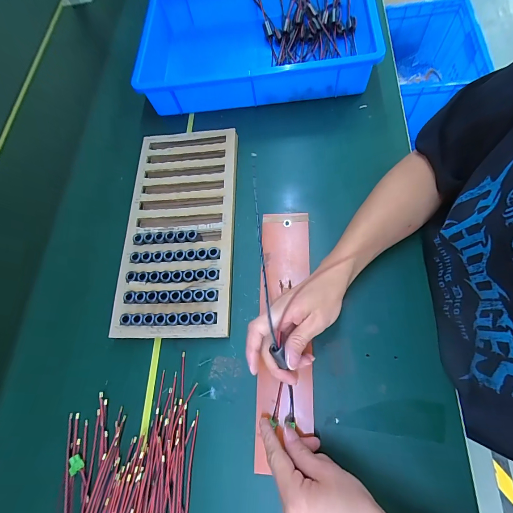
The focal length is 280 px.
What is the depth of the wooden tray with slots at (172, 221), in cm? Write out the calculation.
Opposite edges: (179, 133), (168, 338)
Real size ≈ 33.2 cm
Size in the image = √((179 − 168)² + (338 − 133)²) = 205 px
Distance = focal length × real size / size in the image = 280 × 33.2 / 205 = 45.3 cm
